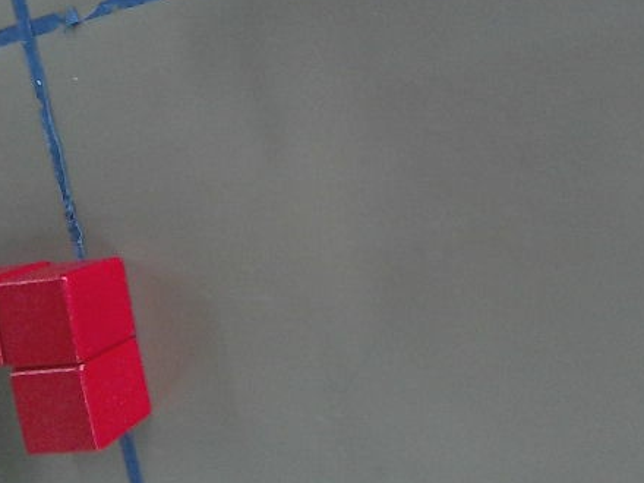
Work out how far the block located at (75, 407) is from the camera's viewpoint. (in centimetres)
36.6 centimetres
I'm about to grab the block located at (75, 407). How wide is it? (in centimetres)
4.6 centimetres
